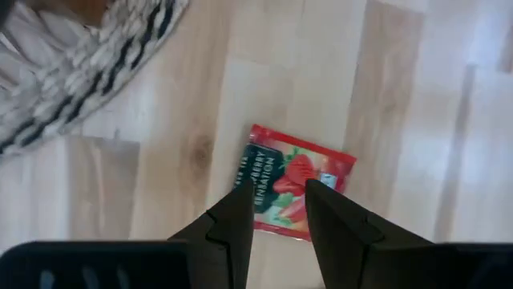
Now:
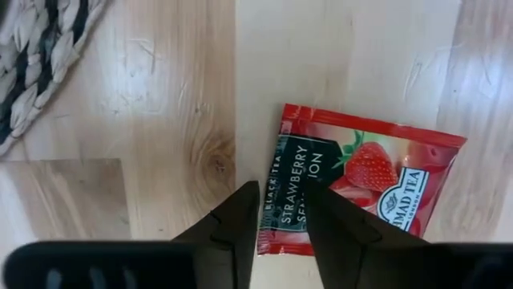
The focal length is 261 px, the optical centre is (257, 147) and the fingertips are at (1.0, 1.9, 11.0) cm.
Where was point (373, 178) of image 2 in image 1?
[303, 177]
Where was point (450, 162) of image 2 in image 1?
[348, 171]
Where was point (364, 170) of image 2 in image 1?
[297, 171]
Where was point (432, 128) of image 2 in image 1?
[338, 149]
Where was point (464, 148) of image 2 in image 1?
[357, 164]
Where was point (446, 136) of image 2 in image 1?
[346, 155]
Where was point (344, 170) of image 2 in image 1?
[285, 170]
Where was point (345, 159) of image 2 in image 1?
[287, 163]
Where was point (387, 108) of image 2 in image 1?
[312, 135]
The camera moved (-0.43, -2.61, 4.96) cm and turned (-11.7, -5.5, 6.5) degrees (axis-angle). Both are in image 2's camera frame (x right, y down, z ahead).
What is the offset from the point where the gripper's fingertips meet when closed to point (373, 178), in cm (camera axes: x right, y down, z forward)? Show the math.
In image 1: (303, 177)
Lens distortion: small
Without the rotation = (303, 177) rotated by (11.7, 5.5, -6.5) degrees = (329, 117)
Disparity in y = 117 - 178 = -61 px
Pixels from centre = 117 - 147 = -30 px
Depth = (focal length · move down - pixels from centre · move ahead) / disparity = (261 · (-2.61) - (-30) · 4.96) / (-61) = (-681.21 - (-148.8)) / (-61) = -532.41 / (-61) = 8.7 cm
Right of the camera = (x - centre x) · depth / focal length = (373 - 257) · 8.7 / 261 = 3.9 cm
Down from the camera = (y - centre y) · depth / focal length = (178 - 147) · 8.7 / 261 = 1.0 cm
Offset = (right, down, depth) - fingertips = (3.9, 1.0, 8.7) - (1.0, 1.9, 11.0) = (2.9, -0.9, -2.3) cm
Between the fingers? maybe
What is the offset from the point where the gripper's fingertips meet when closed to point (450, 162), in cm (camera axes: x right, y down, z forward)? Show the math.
In image 1: (348, 171)
Lens distortion: small
Without the rotation = (348, 171) rotated by (11.7, 5.5, -6.5) degrees = (377, 105)
Disparity in x = 377 - 450 = -73 px
Pixels from centre = 377 - 257 = 120 px
Depth = (focal length · move right - pixels from centre · move ahead) / disparity = (261 · (-0.43) - 120 · 4.96) / (-73) = (-112.23 - 595.2) / (-73) = -707.43 / (-73) = 9.7 cm
Right of the camera = (x - centre x) · depth / focal length = (450 - 257) · 9.7 / 261 = 7.2 cm
Down from the camera = (y - centre y) · depth / focal length = (162 - 147) · 9.7 / 261 = 0.6 cm
Offset = (right, down, depth) - fingertips = (7.2, 0.6, 9.7) - (1.0, 1.9, 11.0) = (6.2, -1.3, -1.3) cm
Between the fingers? no
